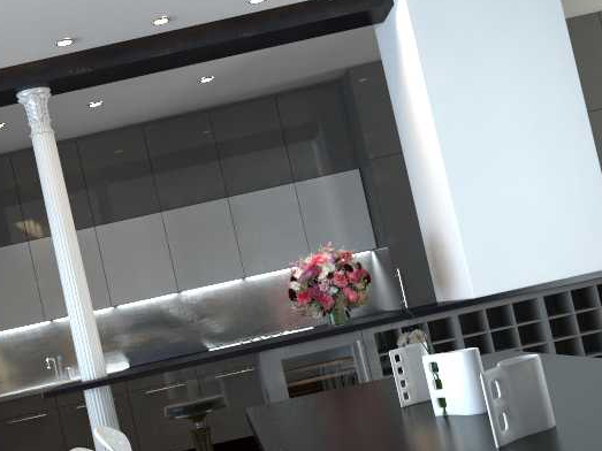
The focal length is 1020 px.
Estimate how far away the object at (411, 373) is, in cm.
335.4
